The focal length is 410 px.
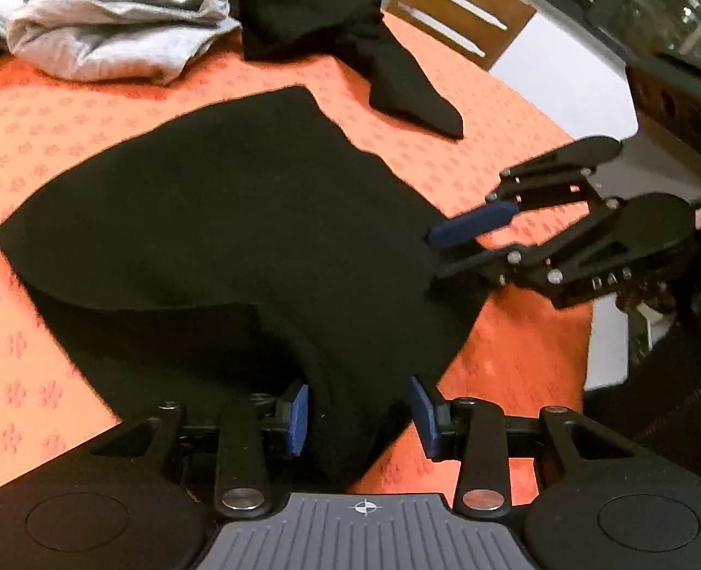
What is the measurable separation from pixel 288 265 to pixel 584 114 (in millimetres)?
1735

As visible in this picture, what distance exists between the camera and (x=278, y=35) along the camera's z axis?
29.7 centimetres

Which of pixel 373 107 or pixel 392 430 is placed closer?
pixel 392 430

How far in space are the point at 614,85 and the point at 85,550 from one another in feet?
6.17

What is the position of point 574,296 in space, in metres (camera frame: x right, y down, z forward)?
(0.107, 0.006, 0.172)

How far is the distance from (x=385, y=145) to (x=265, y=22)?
158 millimetres

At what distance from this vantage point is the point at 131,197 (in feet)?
0.57

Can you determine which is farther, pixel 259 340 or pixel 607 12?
pixel 607 12

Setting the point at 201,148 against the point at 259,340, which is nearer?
the point at 259,340

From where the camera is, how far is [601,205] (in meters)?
0.18

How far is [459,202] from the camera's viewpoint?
30.2 cm

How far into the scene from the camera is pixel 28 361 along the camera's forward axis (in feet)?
0.41

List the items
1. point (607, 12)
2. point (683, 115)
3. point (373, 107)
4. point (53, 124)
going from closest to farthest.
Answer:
point (683, 115) → point (53, 124) → point (373, 107) → point (607, 12)

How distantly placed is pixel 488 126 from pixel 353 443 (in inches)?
15.30

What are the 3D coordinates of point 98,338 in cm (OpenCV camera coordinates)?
(-10.5, 2.2, 14.4)

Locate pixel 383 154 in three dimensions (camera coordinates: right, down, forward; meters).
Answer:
(0.025, -0.100, 0.300)

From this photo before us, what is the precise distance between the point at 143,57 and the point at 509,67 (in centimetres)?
167.7

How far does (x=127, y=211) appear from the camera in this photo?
0.17 metres

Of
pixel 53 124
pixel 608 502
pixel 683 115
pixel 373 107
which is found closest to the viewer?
pixel 608 502

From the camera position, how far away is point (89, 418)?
12.8 centimetres

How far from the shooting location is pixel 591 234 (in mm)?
176

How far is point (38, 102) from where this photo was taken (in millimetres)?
199

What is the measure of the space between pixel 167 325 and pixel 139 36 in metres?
0.23
